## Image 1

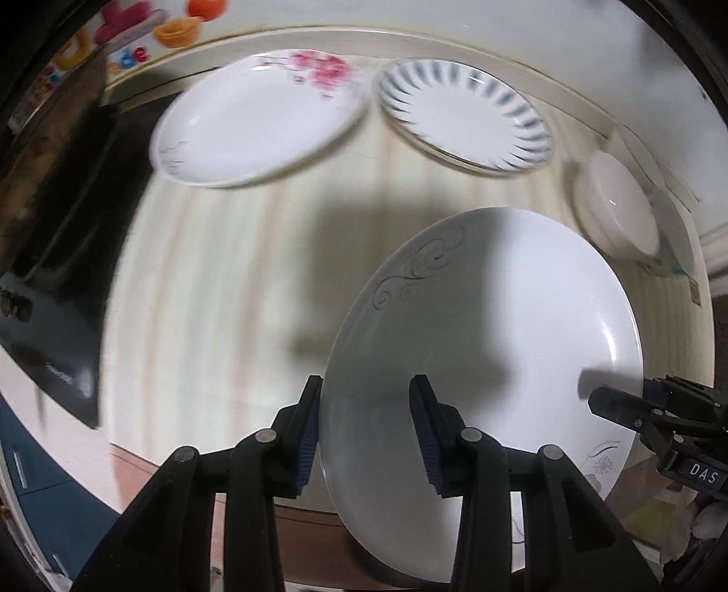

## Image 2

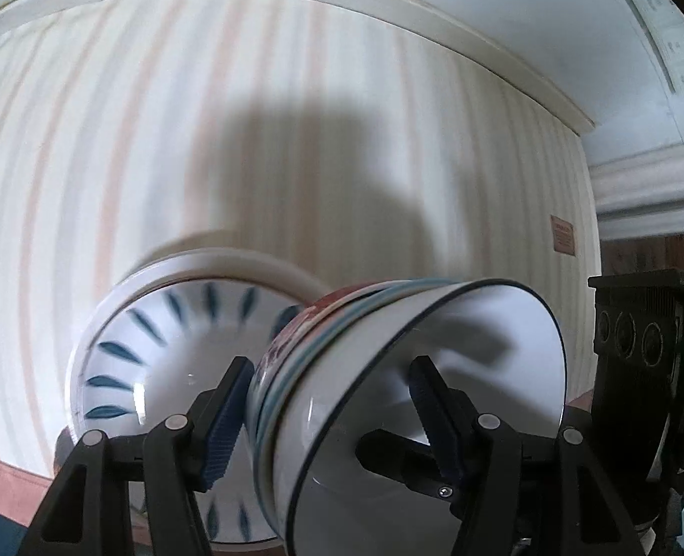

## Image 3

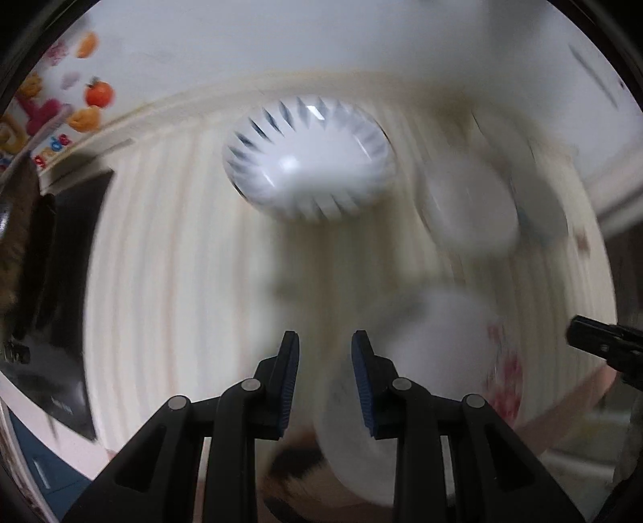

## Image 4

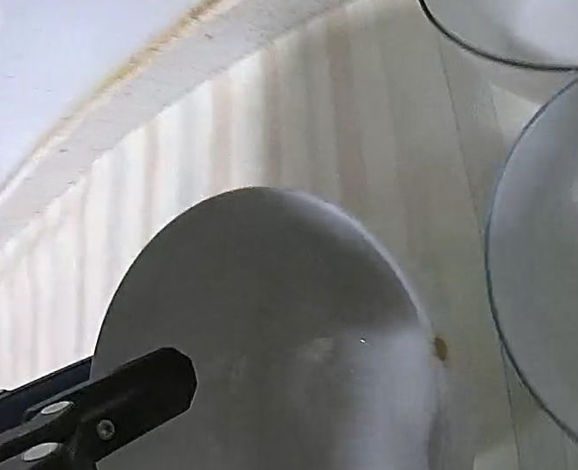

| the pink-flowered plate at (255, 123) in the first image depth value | 10.4 inches |
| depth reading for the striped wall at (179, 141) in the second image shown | 7.2 inches |
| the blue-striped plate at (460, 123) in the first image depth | 11.1 inches |
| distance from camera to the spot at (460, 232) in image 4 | 8.0 inches |
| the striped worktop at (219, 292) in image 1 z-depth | 8.8 inches |
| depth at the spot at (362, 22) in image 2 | 9.7 inches |
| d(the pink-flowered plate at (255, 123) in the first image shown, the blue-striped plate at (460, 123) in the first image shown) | 9.9 inches |
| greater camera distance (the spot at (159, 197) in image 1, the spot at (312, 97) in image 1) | The spot at (312, 97) in image 1 |
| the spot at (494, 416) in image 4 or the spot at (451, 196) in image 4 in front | The spot at (494, 416) in image 4 |
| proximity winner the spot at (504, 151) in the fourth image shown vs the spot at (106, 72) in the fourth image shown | The spot at (504, 151) in the fourth image shown |
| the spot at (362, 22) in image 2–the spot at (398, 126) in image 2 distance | 5.6 inches |
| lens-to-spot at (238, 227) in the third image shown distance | 10.9 inches |
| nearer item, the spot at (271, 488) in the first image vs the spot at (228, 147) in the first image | The spot at (271, 488) in the first image |
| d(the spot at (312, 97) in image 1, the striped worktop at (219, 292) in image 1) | 10.4 inches |
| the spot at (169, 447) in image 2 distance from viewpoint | 2.3 inches |
